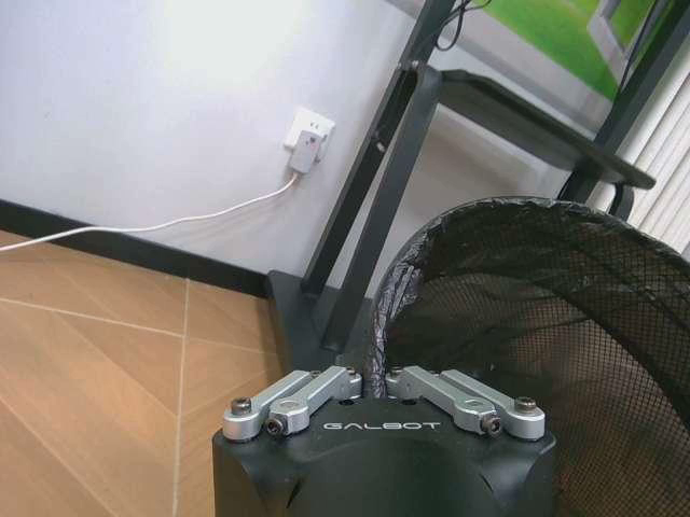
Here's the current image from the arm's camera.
- what depth is pixel 280,348 at
- 70.0 cm.
- What's the distance to pixel 665,192 from the camera position?
- 106.7 cm.
- What distance separates pixel 116,411 from the camera?
- Roughly 53.0 cm from the viewpoint.
- How far is pixel 317,102 from where the picture was taken?
- Maybe 87.1 cm.
- Estimate the camera's range to pixel 198,102.
- Around 80.6 cm.
- the depth at pixel 561,36?
- The camera is 97.1 cm from pixel 561,36.
